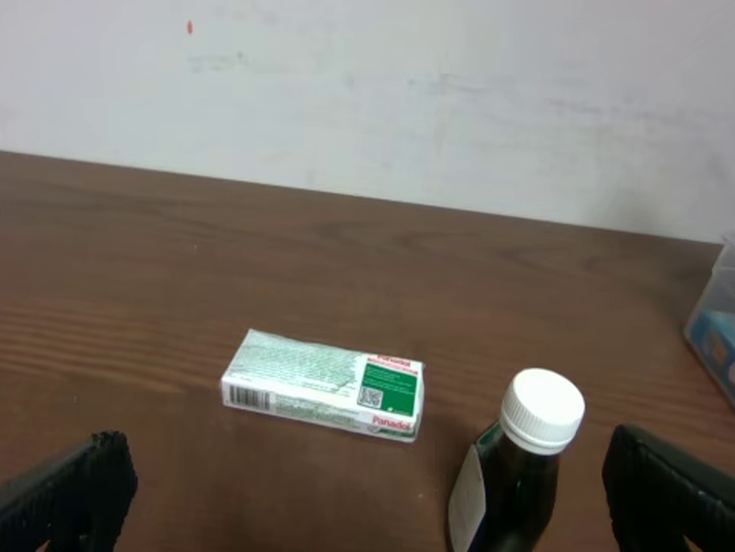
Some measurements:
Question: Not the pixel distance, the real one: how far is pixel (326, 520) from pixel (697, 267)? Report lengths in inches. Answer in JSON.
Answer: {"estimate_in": 20.9}

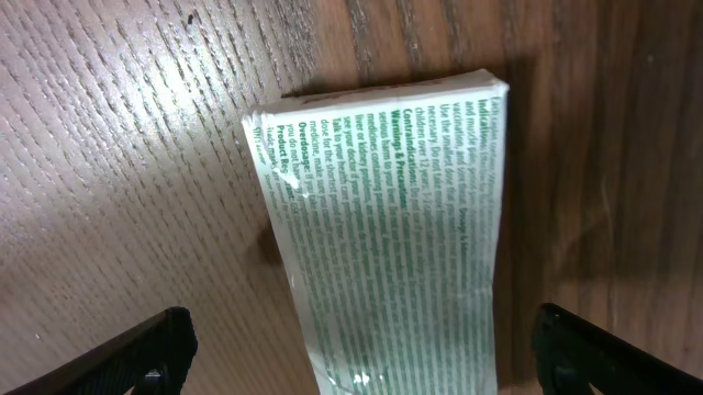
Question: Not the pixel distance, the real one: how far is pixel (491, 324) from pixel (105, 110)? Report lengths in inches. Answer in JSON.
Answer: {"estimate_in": 4.6}

